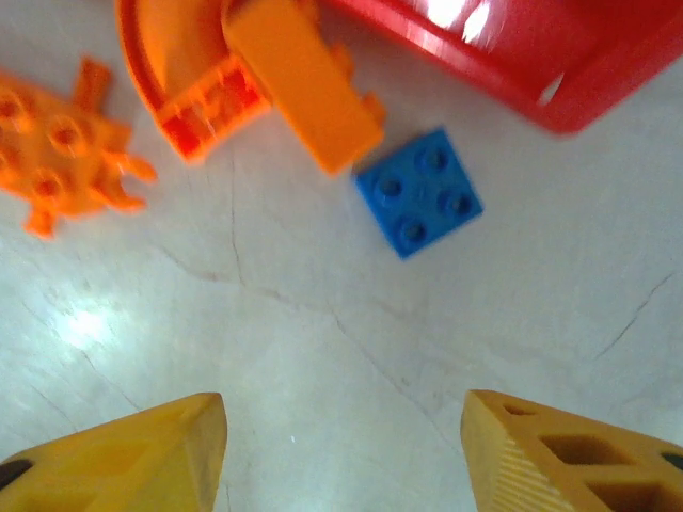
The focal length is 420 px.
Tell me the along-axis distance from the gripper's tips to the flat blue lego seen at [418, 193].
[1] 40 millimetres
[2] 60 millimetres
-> [2]
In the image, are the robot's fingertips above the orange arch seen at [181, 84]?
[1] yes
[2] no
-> [2]
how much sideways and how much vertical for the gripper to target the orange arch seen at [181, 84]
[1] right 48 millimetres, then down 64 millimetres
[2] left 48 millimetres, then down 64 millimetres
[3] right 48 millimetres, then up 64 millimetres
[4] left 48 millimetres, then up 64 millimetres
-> [4]
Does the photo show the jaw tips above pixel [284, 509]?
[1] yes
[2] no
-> [1]
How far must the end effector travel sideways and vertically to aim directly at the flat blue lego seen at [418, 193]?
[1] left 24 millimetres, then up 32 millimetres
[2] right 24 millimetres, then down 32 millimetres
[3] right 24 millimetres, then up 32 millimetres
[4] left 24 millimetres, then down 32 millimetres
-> [3]
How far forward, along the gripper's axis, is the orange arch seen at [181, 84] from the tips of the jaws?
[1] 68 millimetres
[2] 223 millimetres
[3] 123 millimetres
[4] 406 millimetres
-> [1]
